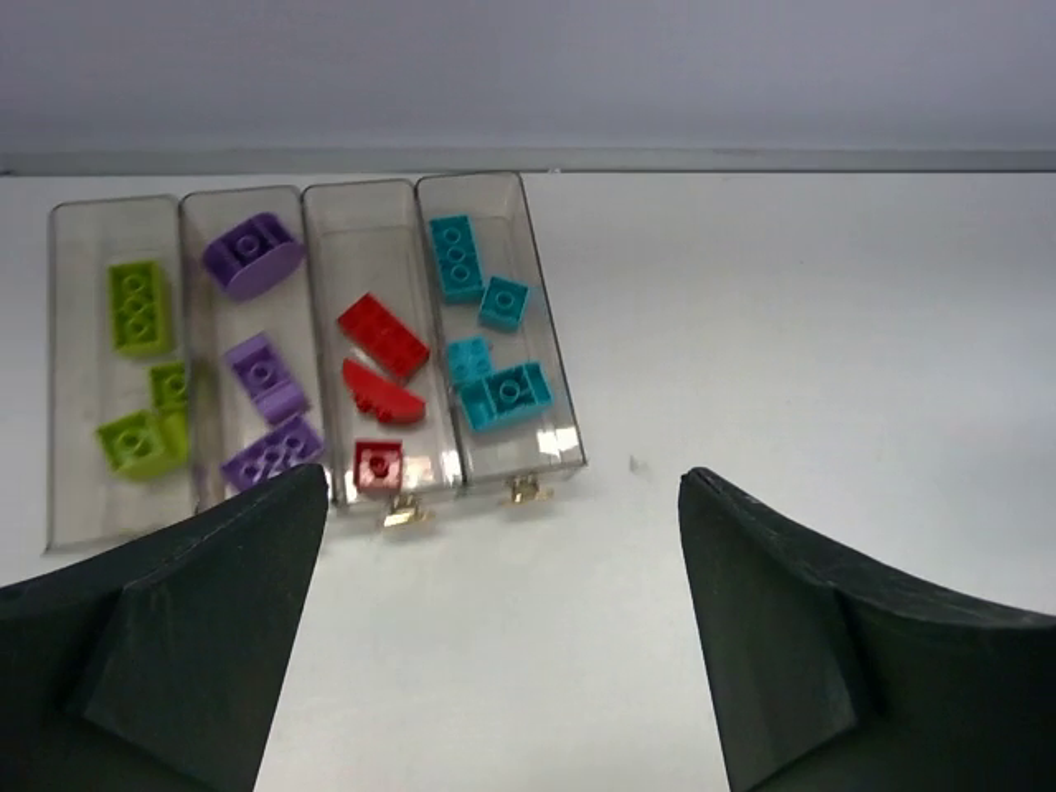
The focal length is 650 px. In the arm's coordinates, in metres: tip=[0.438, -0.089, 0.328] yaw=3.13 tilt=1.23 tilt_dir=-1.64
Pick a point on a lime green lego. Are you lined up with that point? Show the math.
Lime green lego: pixel (141, 320)
Where the gripper would land if lowered straight down: (437, 581)
Gap right in the picture ≈ -0.214 m
Gap up in the picture ≈ 0.168 m
Picture right, in the arm's axes = (cos(yaw), sin(yaw)) = (cos(3.13), sin(3.13)) = (-1.000, 0.012)
Picture up, in the arm's axes = (-sin(yaw), cos(yaw)) = (-0.012, -1.000)
Move = gap right * picture right + gap up * picture up = -0.214 * (-1.000, 0.012) + 0.168 * (-0.012, -1.000) = (0.212, -0.171) m
Goal = tip + move = (0.438, -0.089) + (0.212, -0.171) = (0.650, -0.260) m
Distance to move = sqrt(0.212^2 + (-0.171)^2) = 0.272 m
Lined up (within 0.02 m)? 0.272 >= 0.02, so no
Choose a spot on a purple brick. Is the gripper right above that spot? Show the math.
Purple brick: pixel (258, 254)
Where the gripper would land if lowered straight down: (437, 581)
Gap right in the picture ≈ -0.139 m
Gap up in the picture ≈ 0.216 m
Picture right, in the arm's axes = (cos(yaw), sin(yaw)) = (cos(3.13), sin(3.13)) = (-1.000, 0.012)
Picture up, in the arm's axes = (-sin(yaw), cos(yaw)) = (-0.012, -1.000)
Move = gap right * picture right + gap up * picture up = -0.139 * (-1.000, 0.012) + 0.216 * (-0.012, -1.000) = (0.136, -0.218) m
Goal = tip + move = (0.438, -0.089) + (0.136, -0.218) = (0.574, -0.307) m
Distance to move = sqrt(0.136^2 + (-0.218)^2) = 0.257 m
Lined up (within 0.02 m)? 0.257 >= 0.02, so no
